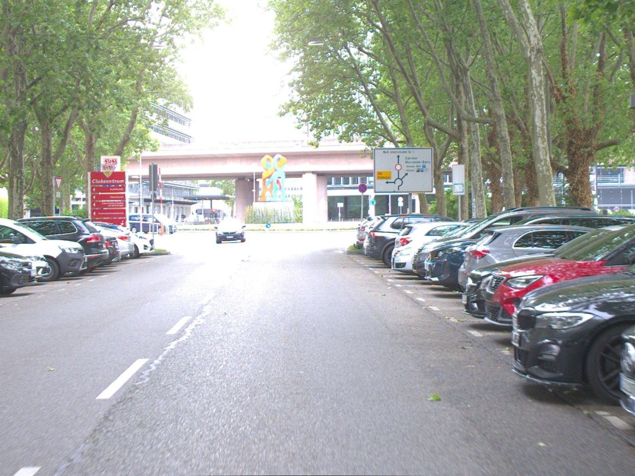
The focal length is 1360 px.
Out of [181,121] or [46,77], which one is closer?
[46,77]

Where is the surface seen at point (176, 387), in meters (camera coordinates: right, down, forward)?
(-1.26, 1.33, 12.14)

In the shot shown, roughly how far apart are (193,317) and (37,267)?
9155 mm

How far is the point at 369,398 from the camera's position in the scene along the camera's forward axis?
37.7ft

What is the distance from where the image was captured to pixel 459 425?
32.5 feet

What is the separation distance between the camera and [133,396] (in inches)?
447

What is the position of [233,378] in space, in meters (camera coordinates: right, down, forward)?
(-0.78, 1.31, 12.74)

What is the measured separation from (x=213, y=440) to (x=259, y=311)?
41.6ft

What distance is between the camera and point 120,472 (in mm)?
8121

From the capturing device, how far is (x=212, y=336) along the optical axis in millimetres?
17272

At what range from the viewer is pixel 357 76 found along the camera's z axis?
66360mm

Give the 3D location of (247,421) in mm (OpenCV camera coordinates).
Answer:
(-519, 1342, 9987)

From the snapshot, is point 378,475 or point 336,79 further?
point 336,79

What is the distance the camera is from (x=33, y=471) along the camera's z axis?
322 inches

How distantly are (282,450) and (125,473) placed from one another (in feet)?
3.98

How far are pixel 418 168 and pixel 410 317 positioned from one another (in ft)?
121

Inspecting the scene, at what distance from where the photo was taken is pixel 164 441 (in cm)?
916

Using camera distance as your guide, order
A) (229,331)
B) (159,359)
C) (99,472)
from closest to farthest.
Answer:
(99,472)
(159,359)
(229,331)

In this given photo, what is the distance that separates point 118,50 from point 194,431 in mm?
50937

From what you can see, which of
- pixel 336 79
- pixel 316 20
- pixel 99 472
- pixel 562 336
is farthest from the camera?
pixel 336 79

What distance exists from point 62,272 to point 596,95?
4191 cm

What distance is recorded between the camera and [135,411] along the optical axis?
34.7 feet

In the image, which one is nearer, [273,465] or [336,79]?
[273,465]
